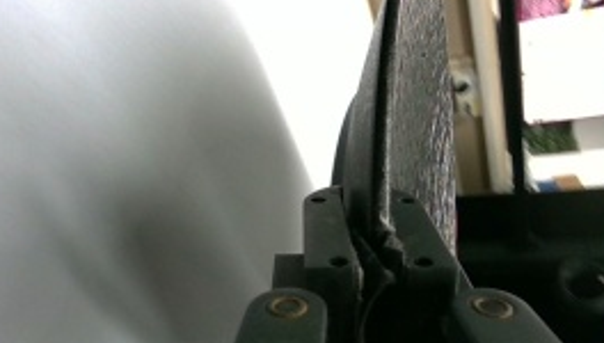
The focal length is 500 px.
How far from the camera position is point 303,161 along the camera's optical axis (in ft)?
0.872

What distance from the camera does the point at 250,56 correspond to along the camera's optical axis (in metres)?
0.219

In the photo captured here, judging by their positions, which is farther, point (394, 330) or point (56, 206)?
point (56, 206)

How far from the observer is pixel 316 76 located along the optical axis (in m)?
0.295

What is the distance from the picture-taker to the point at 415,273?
0.079 metres

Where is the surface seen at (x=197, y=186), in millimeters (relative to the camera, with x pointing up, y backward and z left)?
(-5, -175, 36)

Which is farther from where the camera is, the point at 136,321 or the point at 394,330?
the point at 136,321

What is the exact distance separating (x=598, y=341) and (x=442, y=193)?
147.1 cm

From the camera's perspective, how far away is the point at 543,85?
210.3 cm

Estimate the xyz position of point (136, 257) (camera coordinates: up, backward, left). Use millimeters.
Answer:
(-25, -142, 47)

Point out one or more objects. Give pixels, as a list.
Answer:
- dish [415, 92]

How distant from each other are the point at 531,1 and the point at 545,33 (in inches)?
5.79

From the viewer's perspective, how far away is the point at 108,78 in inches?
5.49

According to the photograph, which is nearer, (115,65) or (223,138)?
(115,65)

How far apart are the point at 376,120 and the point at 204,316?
103 mm

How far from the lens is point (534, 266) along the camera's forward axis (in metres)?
1.429

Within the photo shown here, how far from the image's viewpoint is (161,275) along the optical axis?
15.1 centimetres

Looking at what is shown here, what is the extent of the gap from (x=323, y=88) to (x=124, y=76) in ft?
0.571
